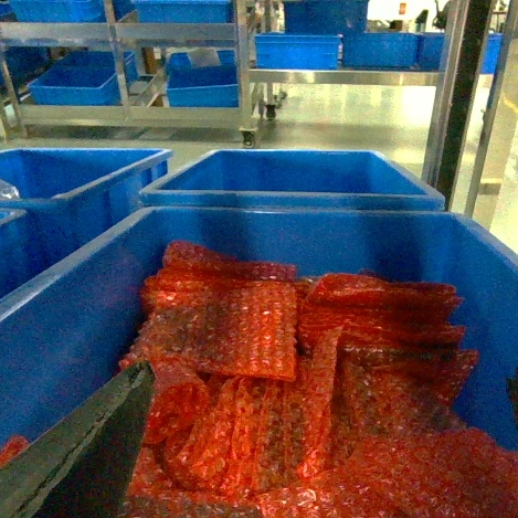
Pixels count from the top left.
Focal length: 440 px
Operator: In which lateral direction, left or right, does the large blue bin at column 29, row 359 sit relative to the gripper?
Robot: left
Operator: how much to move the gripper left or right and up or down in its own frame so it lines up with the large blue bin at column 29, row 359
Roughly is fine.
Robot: left 17 cm, down 11 cm
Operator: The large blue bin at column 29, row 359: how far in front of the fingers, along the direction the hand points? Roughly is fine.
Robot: approx. 13 cm
